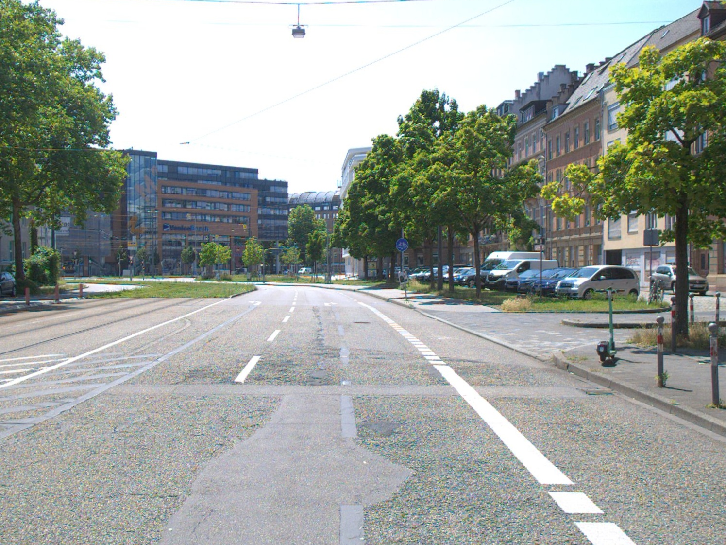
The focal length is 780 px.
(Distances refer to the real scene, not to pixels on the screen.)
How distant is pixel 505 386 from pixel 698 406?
8.34ft

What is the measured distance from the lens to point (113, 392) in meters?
9.59

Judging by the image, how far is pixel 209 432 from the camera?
23.9ft

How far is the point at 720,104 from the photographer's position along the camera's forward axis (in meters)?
15.4

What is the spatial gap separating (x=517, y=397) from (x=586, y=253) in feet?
202

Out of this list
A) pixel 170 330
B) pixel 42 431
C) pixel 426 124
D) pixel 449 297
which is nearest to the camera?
pixel 42 431

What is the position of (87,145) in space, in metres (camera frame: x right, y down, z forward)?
(-18.82, -8.28, 53.16)

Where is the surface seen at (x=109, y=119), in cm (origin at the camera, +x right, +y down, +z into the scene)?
(-1781, -1023, 5474)

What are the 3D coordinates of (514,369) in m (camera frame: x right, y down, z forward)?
(2.43, 1.48, 12.65)

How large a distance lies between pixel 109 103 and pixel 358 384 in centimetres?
4909

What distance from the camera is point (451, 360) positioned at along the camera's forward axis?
44.4 feet

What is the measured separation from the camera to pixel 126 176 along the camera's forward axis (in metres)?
55.6

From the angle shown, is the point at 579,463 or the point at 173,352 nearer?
the point at 579,463

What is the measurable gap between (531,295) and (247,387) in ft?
85.9

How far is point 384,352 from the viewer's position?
47.9 feet

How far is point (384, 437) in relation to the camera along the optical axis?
7233 mm

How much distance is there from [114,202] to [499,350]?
42.2 m

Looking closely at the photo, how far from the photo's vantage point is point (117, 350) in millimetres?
14282

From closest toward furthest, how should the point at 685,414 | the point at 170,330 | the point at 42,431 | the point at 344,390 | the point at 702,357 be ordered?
1. the point at 42,431
2. the point at 685,414
3. the point at 344,390
4. the point at 702,357
5. the point at 170,330

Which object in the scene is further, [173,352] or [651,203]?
[651,203]

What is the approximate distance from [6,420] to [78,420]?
665mm

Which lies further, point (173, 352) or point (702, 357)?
point (173, 352)

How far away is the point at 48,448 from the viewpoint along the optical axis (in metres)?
6.56
